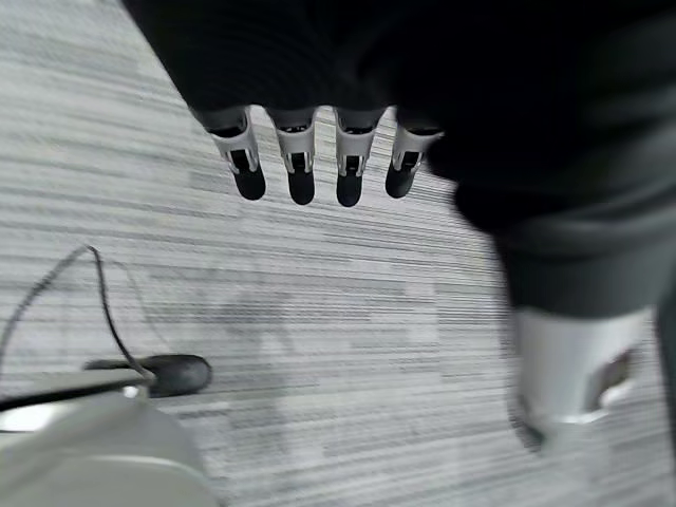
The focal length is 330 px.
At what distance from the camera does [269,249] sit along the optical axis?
664mm

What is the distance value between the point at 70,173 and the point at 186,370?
0.377 m

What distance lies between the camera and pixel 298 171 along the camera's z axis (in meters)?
0.172

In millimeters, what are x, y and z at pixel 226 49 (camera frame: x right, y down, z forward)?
(-24, -44, 66)

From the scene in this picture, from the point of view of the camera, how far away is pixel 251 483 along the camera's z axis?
0.598 m

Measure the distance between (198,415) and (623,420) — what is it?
50.98 inches

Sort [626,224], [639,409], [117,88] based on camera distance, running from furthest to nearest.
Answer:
[639,409], [117,88], [626,224]

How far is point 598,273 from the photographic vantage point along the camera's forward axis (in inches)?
2.95

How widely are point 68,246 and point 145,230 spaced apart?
111 millimetres

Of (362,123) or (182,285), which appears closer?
(362,123)

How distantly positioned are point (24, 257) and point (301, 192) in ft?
1.852

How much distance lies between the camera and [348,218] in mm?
749

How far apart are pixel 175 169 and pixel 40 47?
0.943 feet

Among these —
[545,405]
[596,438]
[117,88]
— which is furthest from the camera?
[596,438]

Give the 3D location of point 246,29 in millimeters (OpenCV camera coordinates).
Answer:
(-18, -45, 61)

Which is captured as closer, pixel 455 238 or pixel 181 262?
pixel 181 262

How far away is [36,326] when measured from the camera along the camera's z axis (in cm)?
50.2

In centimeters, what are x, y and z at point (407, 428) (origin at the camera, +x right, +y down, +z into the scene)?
(13.7, 34.8, 74.1)

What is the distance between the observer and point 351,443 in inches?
26.89

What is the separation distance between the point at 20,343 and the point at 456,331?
0.842 metres

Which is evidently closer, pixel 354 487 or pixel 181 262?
pixel 181 262

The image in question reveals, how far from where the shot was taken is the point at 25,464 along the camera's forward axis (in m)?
0.213

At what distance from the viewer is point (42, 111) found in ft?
1.782
